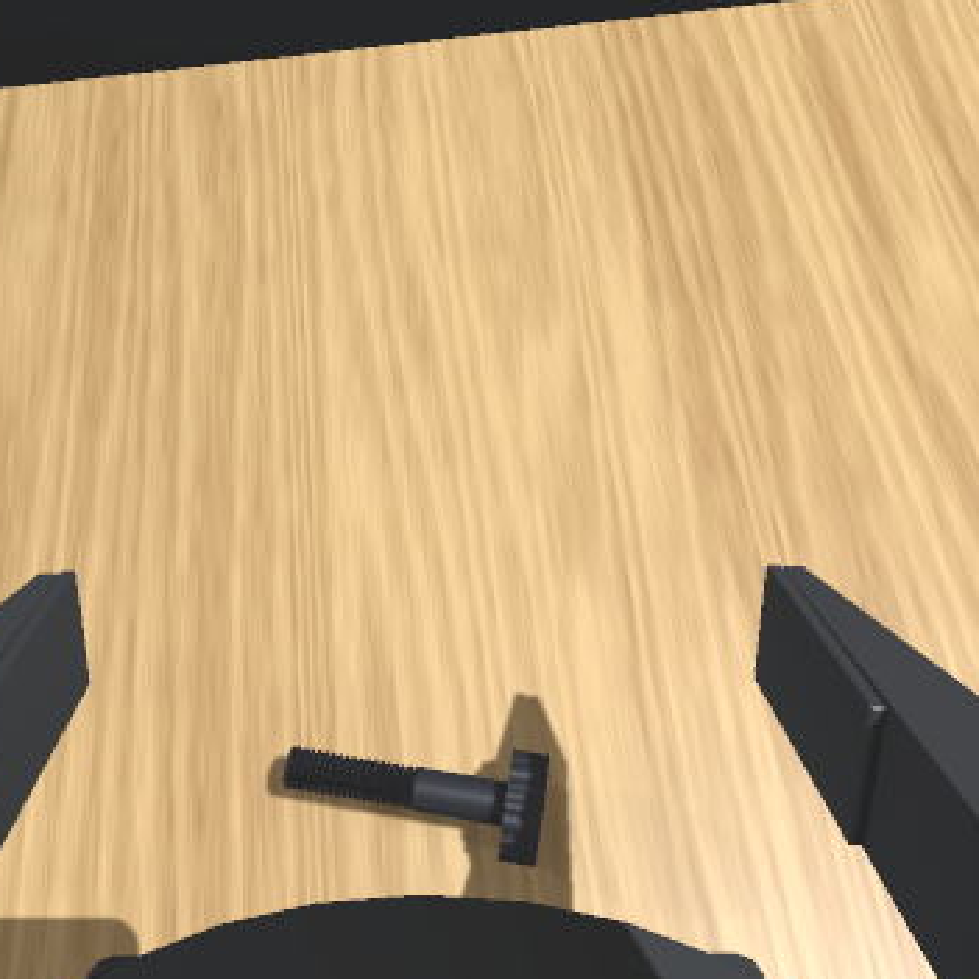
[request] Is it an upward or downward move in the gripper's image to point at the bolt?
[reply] down
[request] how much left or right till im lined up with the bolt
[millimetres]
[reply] right: 3
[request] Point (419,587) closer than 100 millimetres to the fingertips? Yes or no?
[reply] Yes
